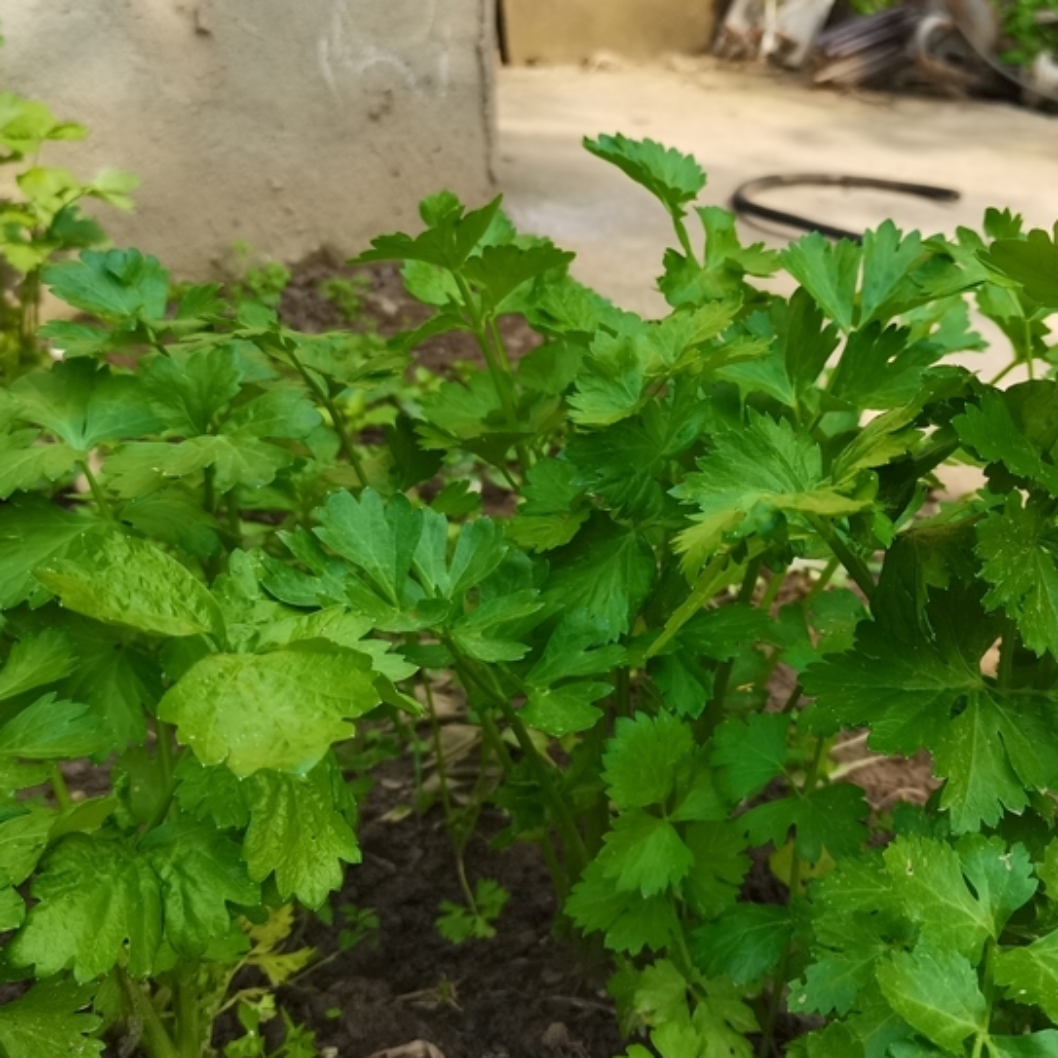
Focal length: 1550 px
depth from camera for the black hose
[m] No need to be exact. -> 1.7 m from the camera.
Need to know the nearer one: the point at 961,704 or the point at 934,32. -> The point at 961,704, it seems.
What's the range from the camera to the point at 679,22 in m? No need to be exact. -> Its depth is about 2.5 m.
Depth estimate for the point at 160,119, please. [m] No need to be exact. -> Approximately 1.2 m.
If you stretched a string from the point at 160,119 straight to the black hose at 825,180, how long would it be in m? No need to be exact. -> Best guess: 0.8 m.
